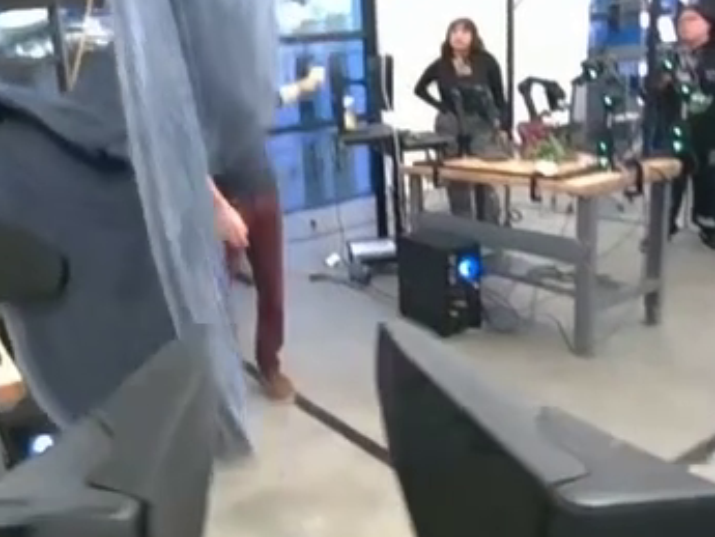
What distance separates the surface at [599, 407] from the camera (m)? 3.04 m
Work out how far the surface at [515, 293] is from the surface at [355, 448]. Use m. 1.69 m
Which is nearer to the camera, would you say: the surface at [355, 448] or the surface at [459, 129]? the surface at [355, 448]
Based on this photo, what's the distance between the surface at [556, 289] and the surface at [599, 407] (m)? 0.94 m
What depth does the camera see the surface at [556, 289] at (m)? 3.84 m
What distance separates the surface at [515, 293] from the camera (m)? 4.08 m
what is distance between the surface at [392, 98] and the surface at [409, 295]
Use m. 1.94 m
